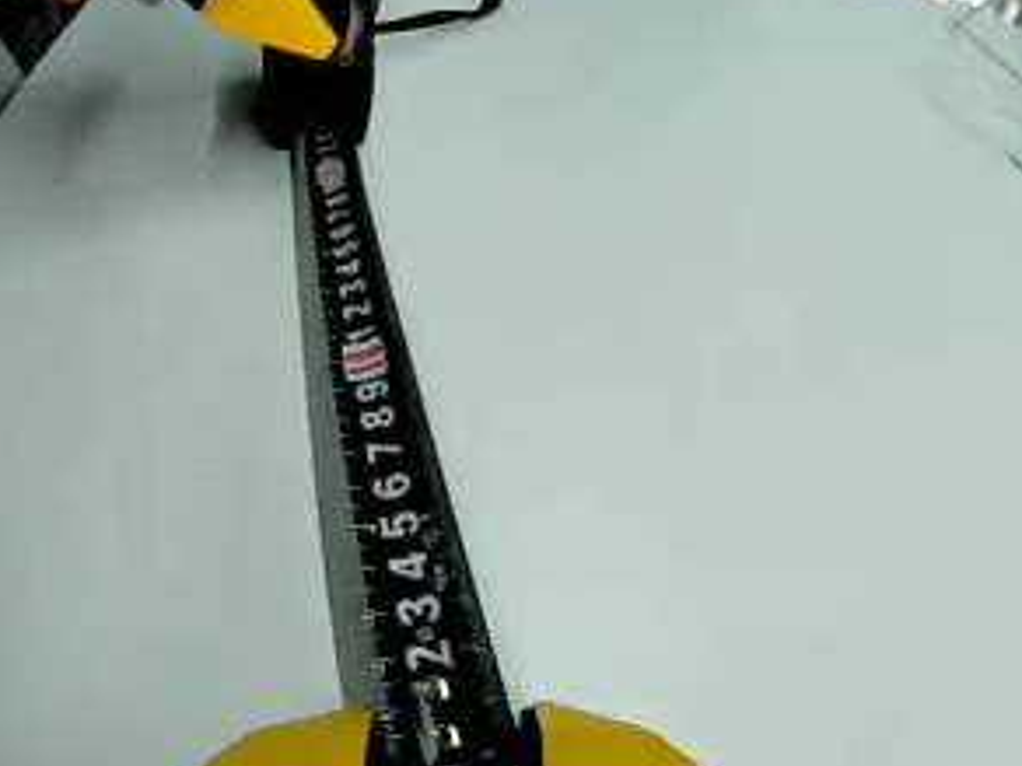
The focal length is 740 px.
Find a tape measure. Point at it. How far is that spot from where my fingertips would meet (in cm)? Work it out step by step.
Where the fingertips would meet: pixel (475, 683), depth ≈ 12.5 cm
Tape measure: pixel (432, 673), depth ≈ 12.0 cm
Ahead = object depth - fingertip depth = 12.0 - 12.5 = -0.5 cm
Right of the fingertips ≈ -0.8 cm
Down from the fingertips ≈ -0.5 cm
Total distance = sqrt(ahead^2 + right^2 + down^2) = sqrt((-0.5)^2 + (-0.8)^2 + (-0.5)^2) = 1.1 cm
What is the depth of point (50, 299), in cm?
21.1
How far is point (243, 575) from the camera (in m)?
0.149
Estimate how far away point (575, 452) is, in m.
0.179
